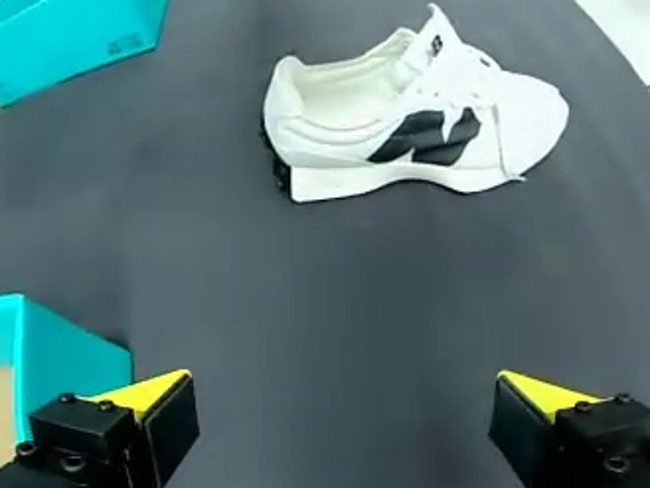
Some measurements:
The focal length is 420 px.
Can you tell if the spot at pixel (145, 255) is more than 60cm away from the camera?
No
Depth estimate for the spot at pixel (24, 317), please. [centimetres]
19.6cm from the camera.
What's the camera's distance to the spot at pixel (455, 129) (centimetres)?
32.1cm.
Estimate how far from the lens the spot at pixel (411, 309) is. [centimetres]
Roughly 32.3cm.
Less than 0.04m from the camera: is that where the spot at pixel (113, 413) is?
No
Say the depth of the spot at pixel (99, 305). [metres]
The depth is 0.344m.
